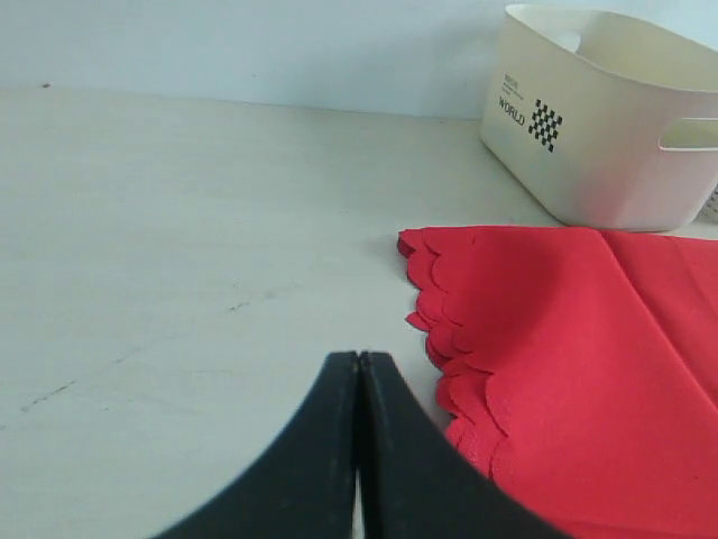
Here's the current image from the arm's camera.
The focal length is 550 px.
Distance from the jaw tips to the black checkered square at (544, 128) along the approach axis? 41.5 cm.
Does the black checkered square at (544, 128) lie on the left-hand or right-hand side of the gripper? Right.
